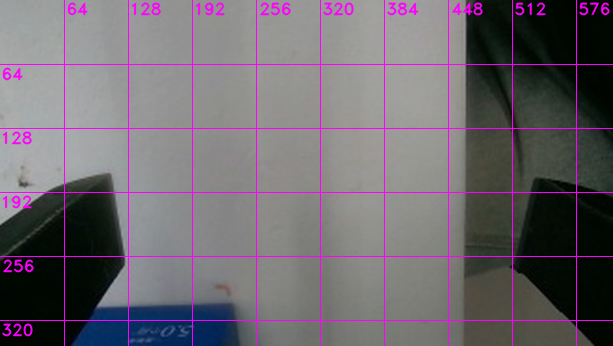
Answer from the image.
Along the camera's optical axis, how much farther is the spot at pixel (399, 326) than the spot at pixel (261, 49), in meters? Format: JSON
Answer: {"value_m": 0.040}
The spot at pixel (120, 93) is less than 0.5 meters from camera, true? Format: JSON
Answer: {"value": true}
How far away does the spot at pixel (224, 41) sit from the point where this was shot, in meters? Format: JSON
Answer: {"value_m": 0.212}
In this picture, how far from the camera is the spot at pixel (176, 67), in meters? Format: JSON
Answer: {"value_m": 0.215}
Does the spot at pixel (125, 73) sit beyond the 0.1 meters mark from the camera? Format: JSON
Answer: {"value": true}
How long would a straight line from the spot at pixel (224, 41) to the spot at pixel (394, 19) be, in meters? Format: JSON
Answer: {"value_m": 0.089}
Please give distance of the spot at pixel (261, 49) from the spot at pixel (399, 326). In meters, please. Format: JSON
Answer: {"value_m": 0.184}
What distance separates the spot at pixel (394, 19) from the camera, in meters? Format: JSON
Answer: {"value_m": 0.211}
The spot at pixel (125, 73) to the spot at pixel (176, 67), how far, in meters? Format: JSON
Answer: {"value_m": 0.028}
